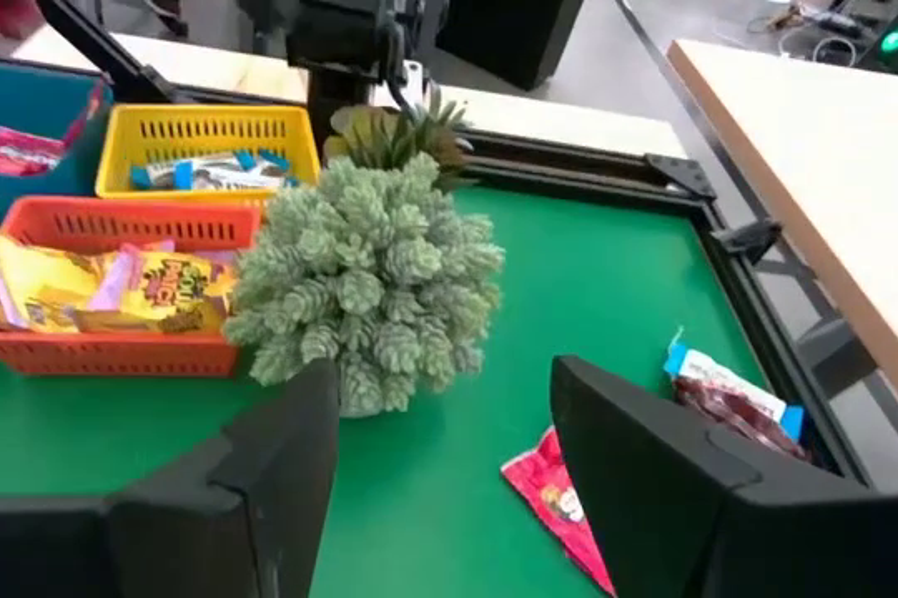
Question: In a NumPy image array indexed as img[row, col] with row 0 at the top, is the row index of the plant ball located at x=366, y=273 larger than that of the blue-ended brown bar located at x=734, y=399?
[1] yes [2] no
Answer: [2] no

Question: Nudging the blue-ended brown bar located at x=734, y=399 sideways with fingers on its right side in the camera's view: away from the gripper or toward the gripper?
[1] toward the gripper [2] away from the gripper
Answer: [1] toward the gripper

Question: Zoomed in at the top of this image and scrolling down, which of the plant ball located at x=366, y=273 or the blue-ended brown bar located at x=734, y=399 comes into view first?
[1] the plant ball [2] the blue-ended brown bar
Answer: [1] the plant ball

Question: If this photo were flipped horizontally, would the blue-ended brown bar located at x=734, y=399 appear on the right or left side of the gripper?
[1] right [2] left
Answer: [2] left

